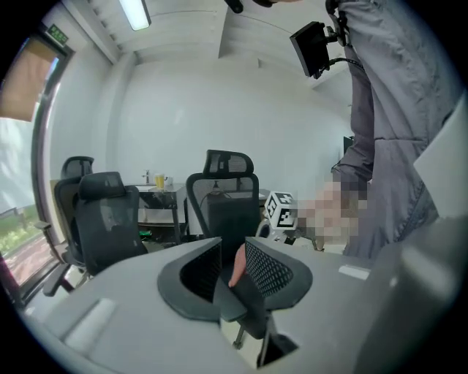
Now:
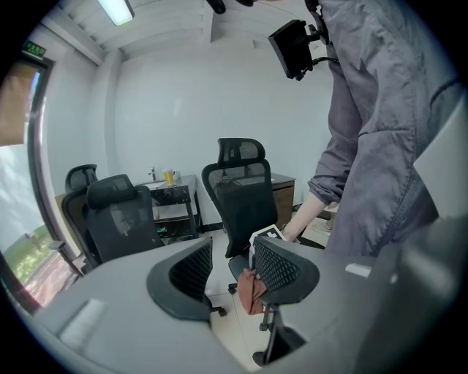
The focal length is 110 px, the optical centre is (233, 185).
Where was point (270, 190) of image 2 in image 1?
[256, 206]
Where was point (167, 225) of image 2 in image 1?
[153, 229]
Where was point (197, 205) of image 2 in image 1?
[185, 213]
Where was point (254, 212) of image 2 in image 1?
[237, 227]
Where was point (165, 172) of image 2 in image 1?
[157, 176]
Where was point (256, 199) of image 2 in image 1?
[240, 214]
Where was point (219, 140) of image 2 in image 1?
[208, 151]
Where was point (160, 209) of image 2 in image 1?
[148, 212]
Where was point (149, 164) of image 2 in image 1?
[145, 167]
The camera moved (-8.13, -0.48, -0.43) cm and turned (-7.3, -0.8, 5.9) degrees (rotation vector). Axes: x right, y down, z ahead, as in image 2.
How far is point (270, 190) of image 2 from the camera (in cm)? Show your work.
In image 1: (256, 206)
Lens distortion: small
Corrected for the turn = (256, 206) rotated by (7.3, 0.8, -5.9) degrees = (259, 189)
Disparity in x = 259 - 270 = -11 px
Pixels from centre = 259 - 233 = 26 px
Depth = (focal length × move right - pixels from centre × move ahead) / disparity = (110 × (-8.13) - 26 × (-0.43)) / (-11) = (-894.3 - (-11.18)) / (-11) = -883.12 / (-11) = 80.3 cm
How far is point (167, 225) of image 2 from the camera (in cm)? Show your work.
In image 1: (153, 229)
Lens distortion: too large to triangulate
Depth by eye ≈ 113.3 cm
